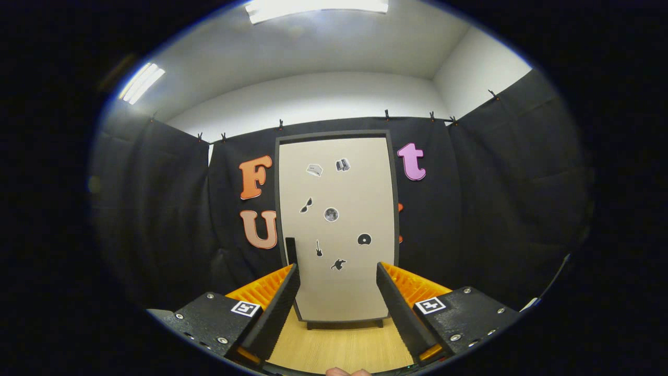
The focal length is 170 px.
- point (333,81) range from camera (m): 1.274
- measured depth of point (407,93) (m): 1.231
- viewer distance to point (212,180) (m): 1.028
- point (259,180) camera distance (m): 1.041
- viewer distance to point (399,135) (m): 1.028
